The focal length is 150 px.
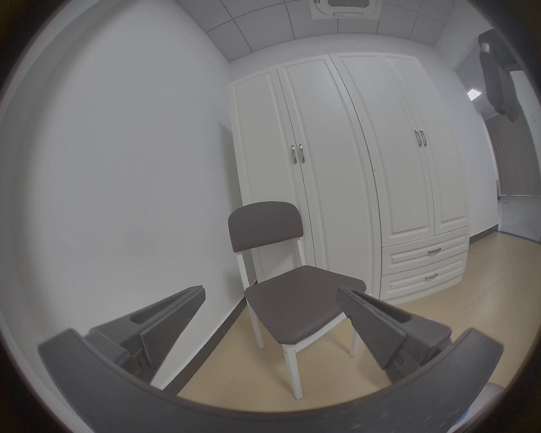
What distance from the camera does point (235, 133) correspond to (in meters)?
0.885

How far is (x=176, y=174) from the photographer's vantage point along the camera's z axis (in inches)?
27.40

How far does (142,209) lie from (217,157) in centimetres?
76.7

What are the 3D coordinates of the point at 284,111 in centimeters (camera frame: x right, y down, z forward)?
(8.9, -65.8, 78.6)

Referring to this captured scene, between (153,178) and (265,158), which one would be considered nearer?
(153,178)

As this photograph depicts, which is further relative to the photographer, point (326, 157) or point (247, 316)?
point (247, 316)

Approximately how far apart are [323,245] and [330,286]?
0.325 m

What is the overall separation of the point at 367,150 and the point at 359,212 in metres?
0.359

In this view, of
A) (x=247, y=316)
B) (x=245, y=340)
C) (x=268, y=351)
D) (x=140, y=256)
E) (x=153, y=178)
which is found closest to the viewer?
(x=140, y=256)

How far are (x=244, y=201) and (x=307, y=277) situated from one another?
22.55 inches

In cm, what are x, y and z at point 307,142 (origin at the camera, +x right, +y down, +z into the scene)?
(21.3, -42.8, 77.2)

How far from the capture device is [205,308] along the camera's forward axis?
0.712 metres

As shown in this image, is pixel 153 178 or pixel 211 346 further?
pixel 211 346

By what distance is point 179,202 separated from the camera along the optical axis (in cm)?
69.6

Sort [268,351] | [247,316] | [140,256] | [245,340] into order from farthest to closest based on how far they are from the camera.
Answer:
[247,316]
[245,340]
[268,351]
[140,256]

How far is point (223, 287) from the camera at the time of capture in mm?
899

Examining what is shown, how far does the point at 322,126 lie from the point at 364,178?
1.242 ft

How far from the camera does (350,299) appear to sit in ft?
0.227

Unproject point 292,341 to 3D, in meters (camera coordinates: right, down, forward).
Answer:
(0.056, 0.310, 0.293)

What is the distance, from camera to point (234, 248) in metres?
0.618

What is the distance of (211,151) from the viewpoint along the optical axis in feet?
3.372

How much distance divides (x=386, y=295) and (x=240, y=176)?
4.007 feet

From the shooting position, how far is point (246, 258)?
0.982m
